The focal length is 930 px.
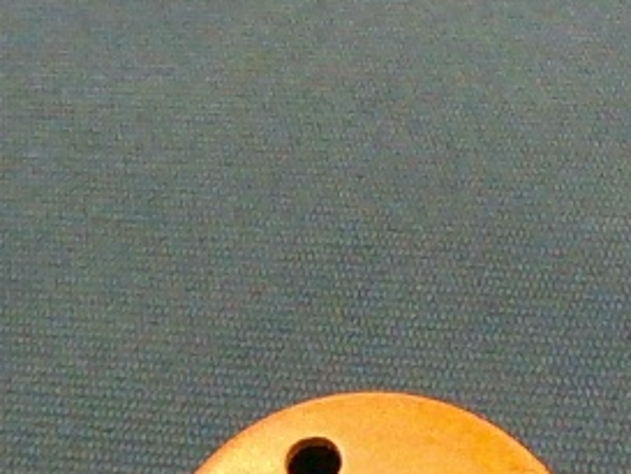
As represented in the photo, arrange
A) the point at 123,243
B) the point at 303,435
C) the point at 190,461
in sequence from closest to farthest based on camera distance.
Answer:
1. the point at 303,435
2. the point at 190,461
3. the point at 123,243

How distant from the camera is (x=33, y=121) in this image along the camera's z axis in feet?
0.841

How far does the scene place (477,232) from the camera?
0.217m

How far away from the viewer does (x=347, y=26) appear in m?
0.274

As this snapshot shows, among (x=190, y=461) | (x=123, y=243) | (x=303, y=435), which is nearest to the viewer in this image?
(x=303, y=435)

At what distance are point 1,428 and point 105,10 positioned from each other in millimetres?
143

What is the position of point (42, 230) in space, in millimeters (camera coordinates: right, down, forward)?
(-65, -1, 229)

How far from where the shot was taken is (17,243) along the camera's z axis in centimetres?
22.6

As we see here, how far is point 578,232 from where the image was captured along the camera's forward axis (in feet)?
0.705

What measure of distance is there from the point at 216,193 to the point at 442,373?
7.6cm

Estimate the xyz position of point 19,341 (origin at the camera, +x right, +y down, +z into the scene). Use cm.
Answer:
(-6.5, 2.3, 20.6)

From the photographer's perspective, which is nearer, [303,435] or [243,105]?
[303,435]

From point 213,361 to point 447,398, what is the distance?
50mm

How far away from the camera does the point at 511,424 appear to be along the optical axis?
18.1cm

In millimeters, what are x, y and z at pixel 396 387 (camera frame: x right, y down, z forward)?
(17, 31, 189)

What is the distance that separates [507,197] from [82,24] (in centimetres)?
13.9

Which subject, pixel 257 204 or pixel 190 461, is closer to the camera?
pixel 190 461

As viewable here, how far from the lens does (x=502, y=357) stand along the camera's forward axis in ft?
0.632

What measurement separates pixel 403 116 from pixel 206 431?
0.334 ft

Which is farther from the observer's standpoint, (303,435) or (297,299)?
(297,299)

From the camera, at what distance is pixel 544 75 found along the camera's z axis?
254 mm

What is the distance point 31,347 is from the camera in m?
0.205

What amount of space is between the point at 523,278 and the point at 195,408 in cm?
7.8
